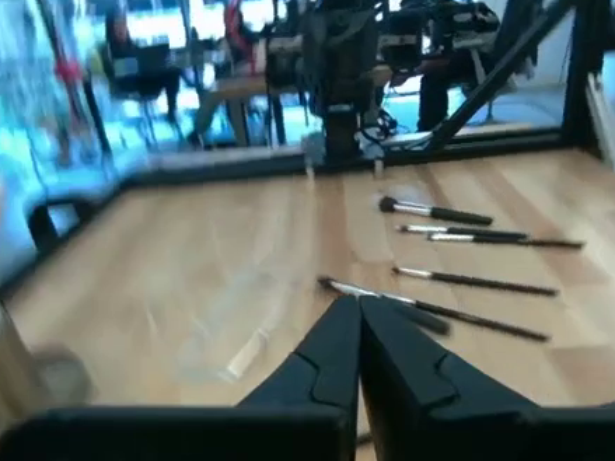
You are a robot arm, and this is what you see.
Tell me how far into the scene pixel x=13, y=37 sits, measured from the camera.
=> It's about 354.1 centimeters away.
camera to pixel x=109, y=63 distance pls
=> I'd say 359.5 centimeters.
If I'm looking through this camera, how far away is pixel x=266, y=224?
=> I'd estimate 56.9 centimeters.
